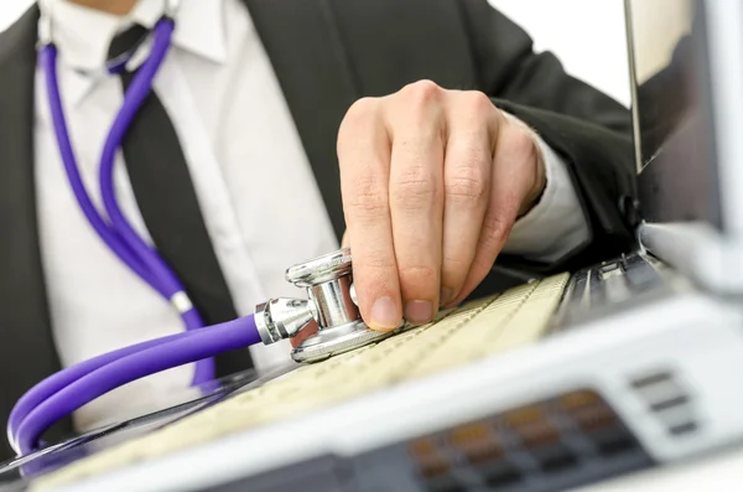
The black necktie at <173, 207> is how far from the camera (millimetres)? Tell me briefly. The camera is separated from the black necktie at <173, 207> by 707 millimetres.
